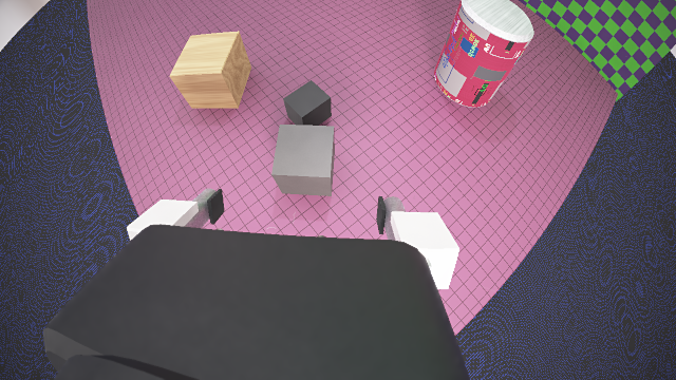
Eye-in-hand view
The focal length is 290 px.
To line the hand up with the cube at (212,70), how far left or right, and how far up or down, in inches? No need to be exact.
To point right at the cube at (212,70), I need to shift 4 in to the left and 3 in up.
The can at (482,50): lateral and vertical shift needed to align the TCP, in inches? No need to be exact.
Aiming the tool tip at the can at (482,50) without moving forward requires 6 in to the right and 4 in up.
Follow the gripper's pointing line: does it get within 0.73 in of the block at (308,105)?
no
